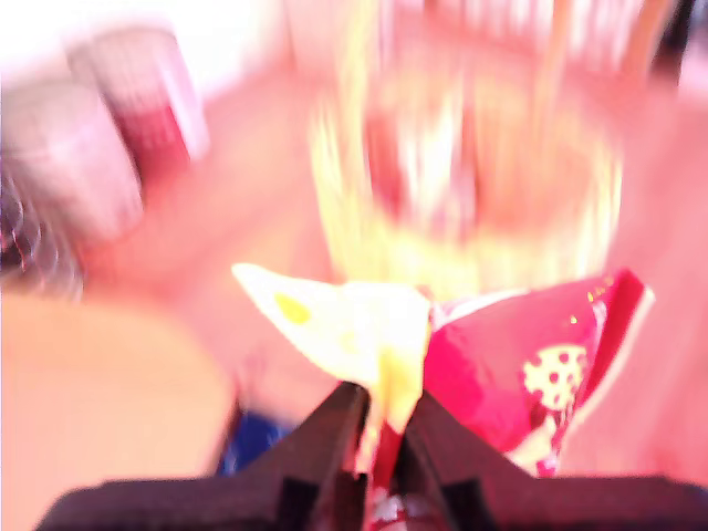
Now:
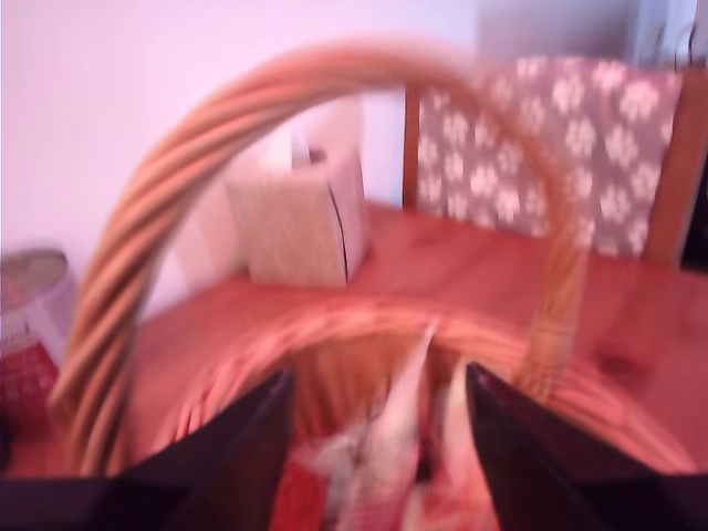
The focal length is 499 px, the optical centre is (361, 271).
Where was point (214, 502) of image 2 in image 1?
on the gripper
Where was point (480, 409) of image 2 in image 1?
on the gripper
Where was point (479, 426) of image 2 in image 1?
on the gripper
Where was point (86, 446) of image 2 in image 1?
moved
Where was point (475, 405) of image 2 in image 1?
on the gripper
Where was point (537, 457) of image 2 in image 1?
on the gripper
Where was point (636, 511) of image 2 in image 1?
on the gripper
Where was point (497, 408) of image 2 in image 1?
on the gripper
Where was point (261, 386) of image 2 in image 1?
on the gripper
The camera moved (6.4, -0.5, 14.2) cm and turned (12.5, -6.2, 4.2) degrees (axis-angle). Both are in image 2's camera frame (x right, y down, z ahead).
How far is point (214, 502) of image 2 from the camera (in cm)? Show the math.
Match in image 1: it moves with the camera, so can't triangulate
Depth ≈ 8.3 cm
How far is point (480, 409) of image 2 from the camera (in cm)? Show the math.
Match in image 1: it moves with the camera, so can't triangulate
Depth ≈ 11.6 cm
